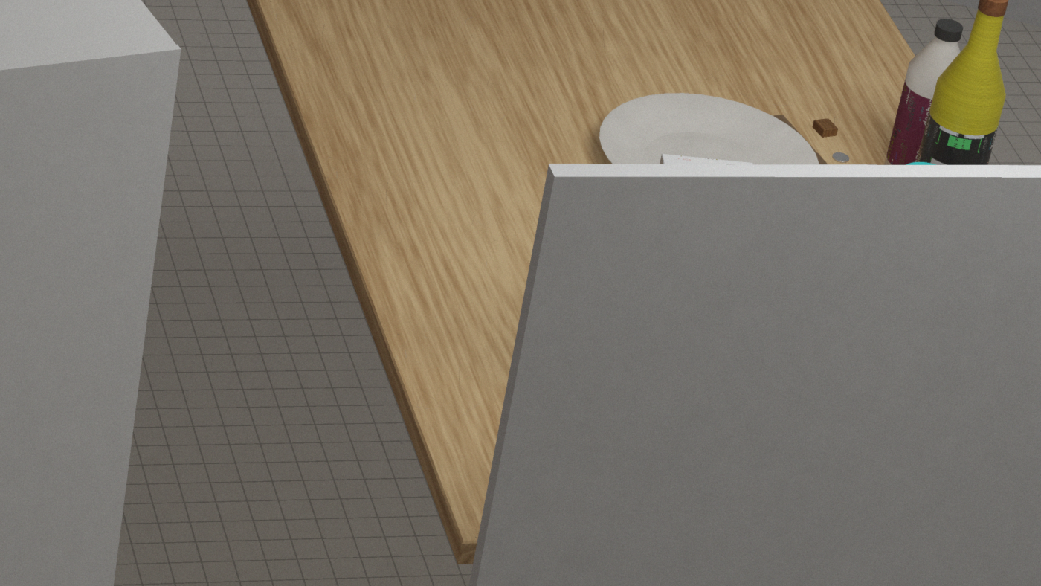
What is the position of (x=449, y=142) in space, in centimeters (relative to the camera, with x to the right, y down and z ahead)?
(-7.9, -16.7, 420.5)

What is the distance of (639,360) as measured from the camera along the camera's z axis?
11.179 feet

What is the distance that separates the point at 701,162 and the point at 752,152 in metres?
0.59

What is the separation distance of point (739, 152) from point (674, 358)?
893mm

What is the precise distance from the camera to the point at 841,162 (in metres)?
4.30

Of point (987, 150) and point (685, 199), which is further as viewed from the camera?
point (987, 150)

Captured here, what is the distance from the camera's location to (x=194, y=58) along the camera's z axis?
19.519 feet

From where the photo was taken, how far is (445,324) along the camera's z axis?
3899 millimetres

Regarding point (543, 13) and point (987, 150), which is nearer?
point (987, 150)

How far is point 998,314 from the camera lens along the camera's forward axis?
3481mm

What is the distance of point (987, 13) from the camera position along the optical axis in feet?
13.26

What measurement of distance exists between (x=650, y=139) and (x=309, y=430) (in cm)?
105.6

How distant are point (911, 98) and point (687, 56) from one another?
13.03 inches

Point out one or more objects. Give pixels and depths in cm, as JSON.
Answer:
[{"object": "block", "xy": [824, 128], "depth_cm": 434.1}]

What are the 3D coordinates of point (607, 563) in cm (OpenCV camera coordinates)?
(8.1, 25.1, 353.5)

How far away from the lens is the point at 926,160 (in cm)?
413.4

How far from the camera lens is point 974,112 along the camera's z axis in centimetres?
407.9

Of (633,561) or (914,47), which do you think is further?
(914,47)
